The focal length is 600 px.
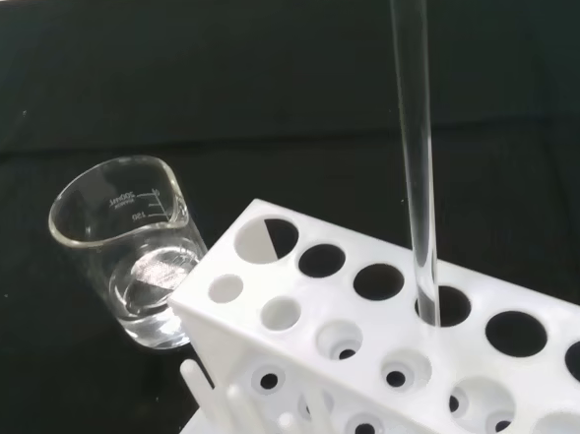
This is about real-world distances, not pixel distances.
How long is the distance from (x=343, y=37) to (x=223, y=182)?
212 mm

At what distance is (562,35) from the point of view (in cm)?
50.7

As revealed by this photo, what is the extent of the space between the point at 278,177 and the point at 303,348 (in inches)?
9.06

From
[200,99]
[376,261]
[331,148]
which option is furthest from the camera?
[200,99]

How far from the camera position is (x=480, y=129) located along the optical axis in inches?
17.54

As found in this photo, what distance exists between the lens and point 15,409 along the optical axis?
356 mm

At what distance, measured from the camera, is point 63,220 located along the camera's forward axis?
12.74 inches

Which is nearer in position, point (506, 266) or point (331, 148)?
point (506, 266)

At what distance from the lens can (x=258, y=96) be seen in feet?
1.761

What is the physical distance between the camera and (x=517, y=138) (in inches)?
16.96

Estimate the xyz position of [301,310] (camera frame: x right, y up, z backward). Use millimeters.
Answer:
(5, -39, -253)

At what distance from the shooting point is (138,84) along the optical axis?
0.594 meters

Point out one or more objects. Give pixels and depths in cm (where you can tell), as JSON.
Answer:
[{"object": "white test tube rack", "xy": [391, 341], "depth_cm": 23.4}, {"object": "small glass beaker", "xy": [134, 259]}, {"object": "clear glass rod", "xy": [415, 144]}]

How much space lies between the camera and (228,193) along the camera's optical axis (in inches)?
17.83

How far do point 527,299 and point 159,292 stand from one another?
0.194 metres

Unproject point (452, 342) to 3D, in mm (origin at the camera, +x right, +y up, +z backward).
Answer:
(61, -48, -228)

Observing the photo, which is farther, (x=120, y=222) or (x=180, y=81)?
(x=180, y=81)

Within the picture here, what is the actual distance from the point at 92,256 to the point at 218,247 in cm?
6.7
